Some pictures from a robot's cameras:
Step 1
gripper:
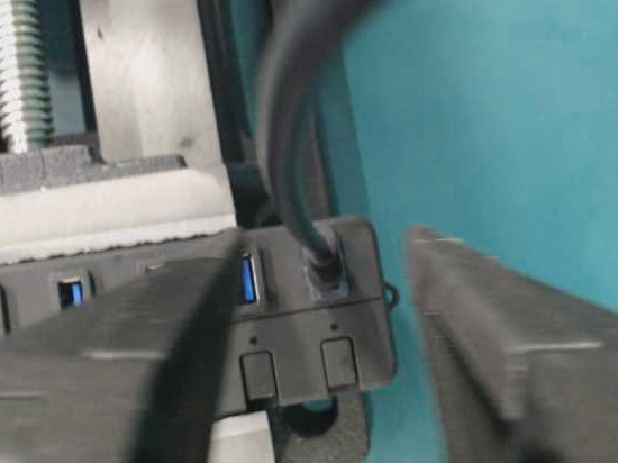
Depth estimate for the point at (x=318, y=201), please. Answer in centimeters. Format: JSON {"value_cm": 23.0}
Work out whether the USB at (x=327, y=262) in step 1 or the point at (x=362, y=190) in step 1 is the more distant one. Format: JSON {"value": "point at (x=362, y=190) in step 1"}
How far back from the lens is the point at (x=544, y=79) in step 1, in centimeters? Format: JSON {"value_cm": 26.3}
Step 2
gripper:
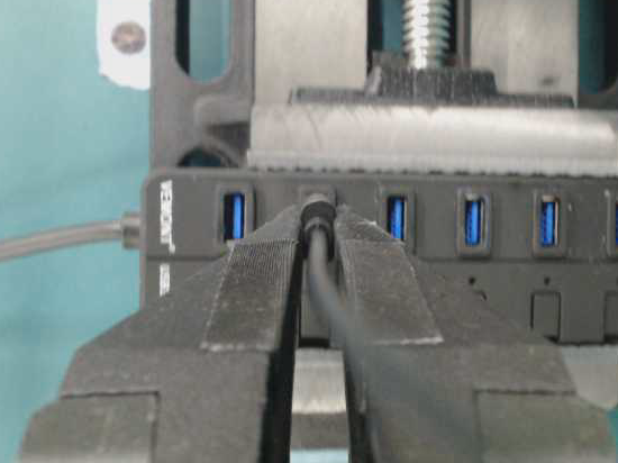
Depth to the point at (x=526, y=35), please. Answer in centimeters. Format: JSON {"value_cm": 21.7}
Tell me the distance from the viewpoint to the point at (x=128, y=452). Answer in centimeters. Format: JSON {"value_cm": 8.2}
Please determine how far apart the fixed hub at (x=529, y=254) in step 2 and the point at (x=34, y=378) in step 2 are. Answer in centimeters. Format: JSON {"value_cm": 16.0}
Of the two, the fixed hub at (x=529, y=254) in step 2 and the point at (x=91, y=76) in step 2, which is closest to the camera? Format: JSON {"value": "fixed hub at (x=529, y=254) in step 2"}
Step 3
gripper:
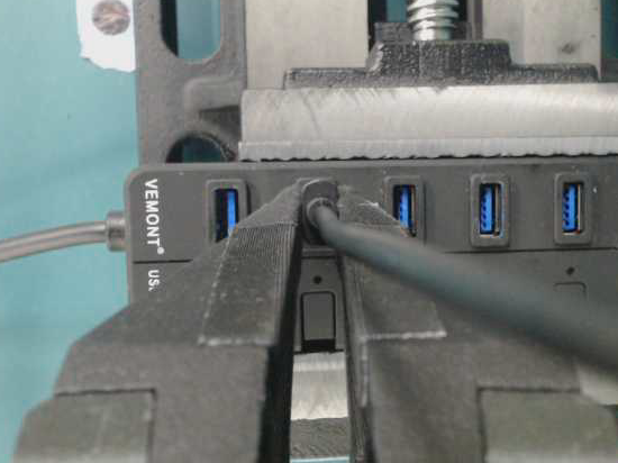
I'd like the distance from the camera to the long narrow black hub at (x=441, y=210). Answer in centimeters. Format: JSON {"value_cm": 17.2}
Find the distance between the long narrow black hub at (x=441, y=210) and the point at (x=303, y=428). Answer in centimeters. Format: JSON {"value_cm": 6.2}
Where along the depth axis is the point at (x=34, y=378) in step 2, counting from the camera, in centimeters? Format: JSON {"value_cm": 23.8}
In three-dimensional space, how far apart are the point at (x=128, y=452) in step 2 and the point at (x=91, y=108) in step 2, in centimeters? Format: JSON {"value_cm": 17.6}
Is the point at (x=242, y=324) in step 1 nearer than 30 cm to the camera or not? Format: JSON {"value": true}
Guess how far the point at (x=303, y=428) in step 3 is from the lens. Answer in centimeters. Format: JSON {"value_cm": 17.5}
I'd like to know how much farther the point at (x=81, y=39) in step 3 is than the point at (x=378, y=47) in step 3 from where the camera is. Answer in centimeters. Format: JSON {"value_cm": 4.4}
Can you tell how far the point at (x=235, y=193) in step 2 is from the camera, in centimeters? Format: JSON {"value_cm": 18.2}
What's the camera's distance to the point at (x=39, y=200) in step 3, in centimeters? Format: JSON {"value_cm": 21.4}
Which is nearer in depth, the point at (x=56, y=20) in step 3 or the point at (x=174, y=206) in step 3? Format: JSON {"value": "point at (x=174, y=206) in step 3"}
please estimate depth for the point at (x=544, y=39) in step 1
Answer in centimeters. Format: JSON {"value_cm": 26.4}
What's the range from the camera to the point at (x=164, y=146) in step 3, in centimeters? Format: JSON {"value_cm": 17.4}
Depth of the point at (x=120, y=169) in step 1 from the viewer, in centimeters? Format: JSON {"value_cm": 18.9}
